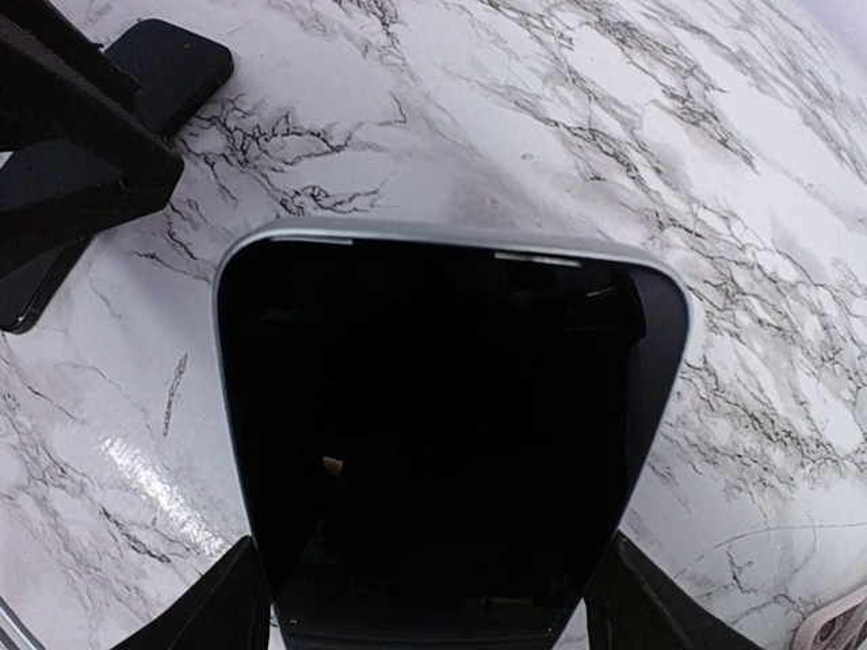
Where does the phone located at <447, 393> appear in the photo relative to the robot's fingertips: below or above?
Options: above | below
above
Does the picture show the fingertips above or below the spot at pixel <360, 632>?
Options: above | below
above
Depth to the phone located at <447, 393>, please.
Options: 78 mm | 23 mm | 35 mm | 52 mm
78 mm
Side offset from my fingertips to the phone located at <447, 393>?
Right by 3 mm
